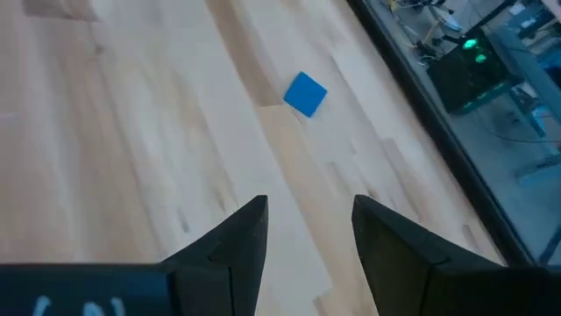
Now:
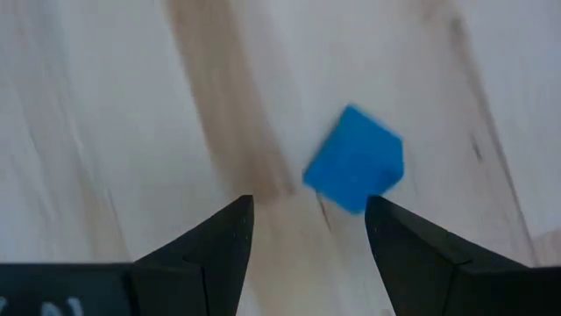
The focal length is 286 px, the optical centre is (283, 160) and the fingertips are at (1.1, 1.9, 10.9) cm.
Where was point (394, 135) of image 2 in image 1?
[324, 88]
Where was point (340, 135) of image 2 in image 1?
[299, 83]
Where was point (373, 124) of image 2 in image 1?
[314, 81]
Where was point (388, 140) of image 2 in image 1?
[321, 89]
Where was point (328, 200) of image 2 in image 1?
[296, 110]
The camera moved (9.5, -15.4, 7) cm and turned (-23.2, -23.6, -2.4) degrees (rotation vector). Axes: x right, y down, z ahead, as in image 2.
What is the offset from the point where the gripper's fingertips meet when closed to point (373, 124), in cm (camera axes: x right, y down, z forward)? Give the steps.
In image 1: (314, 81)
Lens distortion: small
Without the rotation = (314, 81) rotated by (23.2, 23.6, 2.4) degrees = (485, -96)
Disparity in y = -96 − 124 = -220 px
Pixels from centre = -96 − 160 = -256 px
Depth = (focal length × move down − pixels from centre × move ahead) / disparity = (286 × (-15.4) − (-256) × 7) / (-220) = (-4404.4 − (-1792)) / (-220) = -2612.4 / (-220) = 11.9 cm
Right of the camera = (x − centre x) × depth / focal length = (373 − 283) × 11.9 / 286 = 3.7 cm
Down from the camera = (y − centre y) × depth / focal length = (124 − 160) × 11.9 / 286 = -1.5 cm
Offset = (right, down, depth) − fingertips = (3.7, -1.5, 11.9) − (1.1, 1.9, 10.9) = (2.6, -3.4, 1.0) cm
Would the fingertips close on that exact spot? no
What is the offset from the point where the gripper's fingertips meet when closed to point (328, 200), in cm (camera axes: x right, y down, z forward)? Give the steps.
In image 1: (296, 110)
Lens distortion: small
Without the rotation = (296, 110) rotated by (23.2, 23.6, 2.4) degrees = (447, -41)
Disparity in y = -41 − 200 = -241 px
Pixels from centre = -41 − 160 = -201 px
Depth = (focal length × move down − pixels from centre × move ahead) / disparity = (286 × (-15.4) − (-201) × 7) / (-241) = (-4404.4 − (-1407)) / (-241) = -2997.4 / (-241) = 12.4 cm
Right of the camera = (x − centre x) × depth / focal length = (328 − 283) × 12.4 / 286 = 2.0 cm
Down from the camera = (y − centre y) × depth / focal length = (200 − 160) × 12.4 / 286 = 1.7 cm
Offset = (right, down, depth) − fingertips = (2.0, 1.7, 12.4) − (1.1, 1.9, 10.9) = (0.9, -0.2, 1.5) cm
Would the fingertips close on that exact spot? maybe
